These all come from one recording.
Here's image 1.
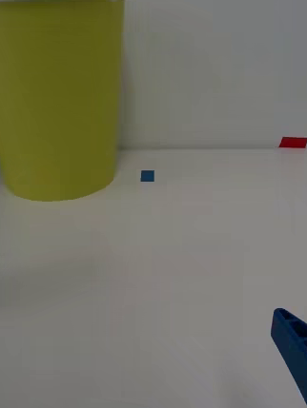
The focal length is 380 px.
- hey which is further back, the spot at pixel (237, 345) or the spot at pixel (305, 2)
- The spot at pixel (305, 2)
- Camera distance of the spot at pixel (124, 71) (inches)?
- 22.6 inches
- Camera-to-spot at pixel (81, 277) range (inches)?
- 13.7 inches
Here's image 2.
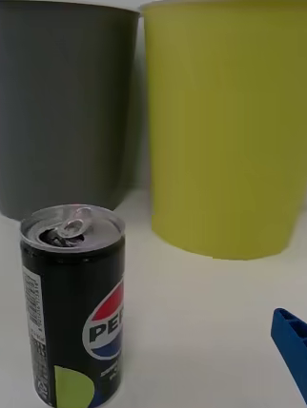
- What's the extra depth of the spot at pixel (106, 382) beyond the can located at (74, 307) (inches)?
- 1.1 inches
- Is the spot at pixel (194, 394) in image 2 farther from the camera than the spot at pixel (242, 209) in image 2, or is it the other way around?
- The spot at pixel (242, 209) in image 2
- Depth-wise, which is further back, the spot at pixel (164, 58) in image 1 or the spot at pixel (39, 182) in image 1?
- The spot at pixel (164, 58) in image 1
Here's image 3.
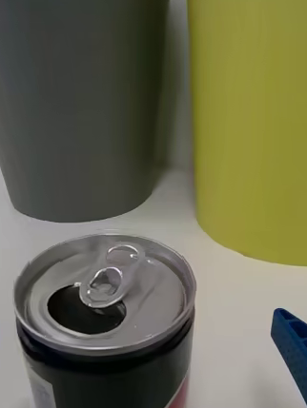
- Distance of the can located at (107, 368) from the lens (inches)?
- 3.5 inches
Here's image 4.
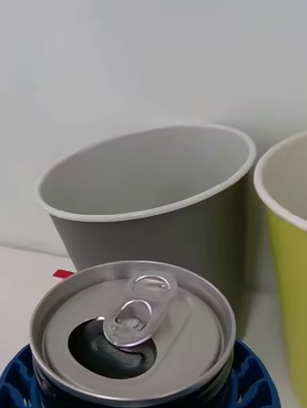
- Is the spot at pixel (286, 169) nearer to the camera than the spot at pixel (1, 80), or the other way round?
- The spot at pixel (286, 169)
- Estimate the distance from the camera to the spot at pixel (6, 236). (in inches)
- 27.8 inches
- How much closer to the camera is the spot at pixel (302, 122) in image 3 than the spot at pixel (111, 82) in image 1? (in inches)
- 7.9 inches
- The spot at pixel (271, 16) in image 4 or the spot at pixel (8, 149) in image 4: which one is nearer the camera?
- The spot at pixel (271, 16) in image 4
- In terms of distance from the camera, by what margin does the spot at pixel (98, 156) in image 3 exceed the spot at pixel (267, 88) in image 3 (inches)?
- 3.5 inches
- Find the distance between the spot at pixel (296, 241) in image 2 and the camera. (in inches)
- 16.8 inches
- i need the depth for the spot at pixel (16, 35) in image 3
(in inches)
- 10.6 inches
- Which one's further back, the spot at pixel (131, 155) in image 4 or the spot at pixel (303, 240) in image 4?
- The spot at pixel (131, 155) in image 4
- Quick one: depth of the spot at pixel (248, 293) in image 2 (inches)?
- 12.7 inches
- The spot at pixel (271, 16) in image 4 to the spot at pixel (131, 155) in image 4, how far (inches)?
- 7.8 inches
